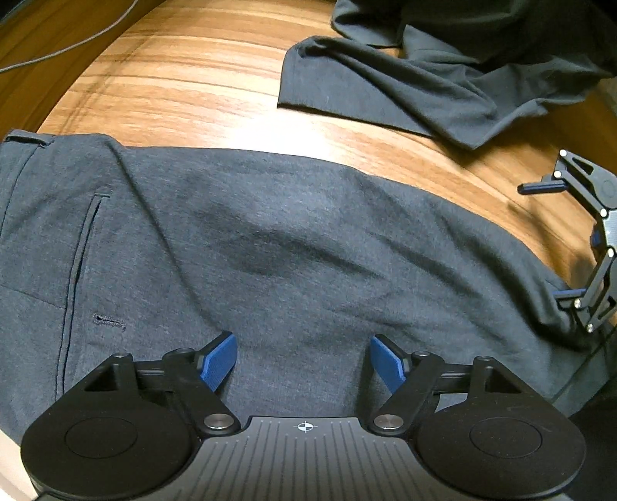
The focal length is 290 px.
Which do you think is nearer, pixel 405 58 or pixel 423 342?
pixel 423 342

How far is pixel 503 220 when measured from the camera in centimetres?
23.2

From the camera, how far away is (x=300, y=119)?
20.7 centimetres

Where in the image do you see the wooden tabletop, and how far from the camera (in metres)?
[185, 89], 0.195 metres

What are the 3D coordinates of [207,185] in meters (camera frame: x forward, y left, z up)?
(0.156, 0.061, 0.045)

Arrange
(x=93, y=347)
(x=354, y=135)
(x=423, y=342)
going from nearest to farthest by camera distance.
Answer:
(x=93, y=347) → (x=423, y=342) → (x=354, y=135)

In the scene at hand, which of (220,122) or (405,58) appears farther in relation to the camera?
(405,58)

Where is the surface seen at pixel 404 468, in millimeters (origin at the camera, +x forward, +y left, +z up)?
(43, -18, -40)

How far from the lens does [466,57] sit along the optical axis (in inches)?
9.33

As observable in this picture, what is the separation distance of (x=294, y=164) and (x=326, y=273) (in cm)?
7.0

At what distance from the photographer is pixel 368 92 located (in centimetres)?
22.6

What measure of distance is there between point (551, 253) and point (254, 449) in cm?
35.1

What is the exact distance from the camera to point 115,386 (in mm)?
75

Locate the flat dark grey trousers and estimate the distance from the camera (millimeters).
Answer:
(292, 246), 156 millimeters

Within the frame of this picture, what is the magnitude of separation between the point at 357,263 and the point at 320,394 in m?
0.076

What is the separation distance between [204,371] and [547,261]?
336mm

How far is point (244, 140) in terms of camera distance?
0.633 ft

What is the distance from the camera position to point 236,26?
228 mm

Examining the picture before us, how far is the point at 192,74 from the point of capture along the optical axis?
0.200 metres
